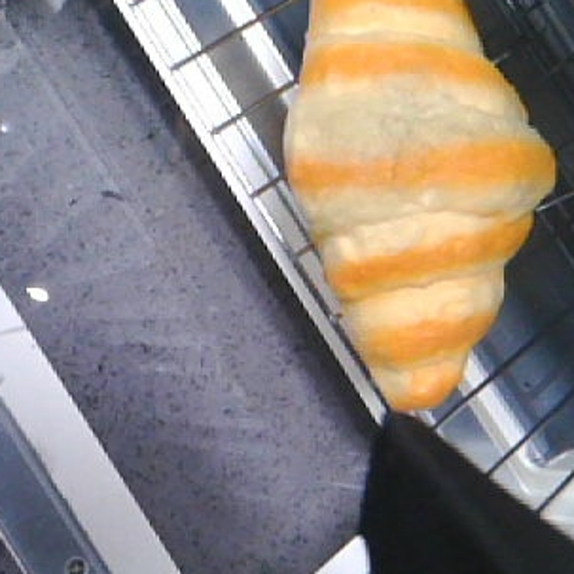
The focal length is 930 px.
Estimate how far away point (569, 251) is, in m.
0.378
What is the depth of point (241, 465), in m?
0.340
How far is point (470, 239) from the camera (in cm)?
26.4
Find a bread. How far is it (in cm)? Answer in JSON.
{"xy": [417, 165], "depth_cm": 25.6}
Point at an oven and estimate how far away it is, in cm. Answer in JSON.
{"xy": [10, 95], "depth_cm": 33.9}
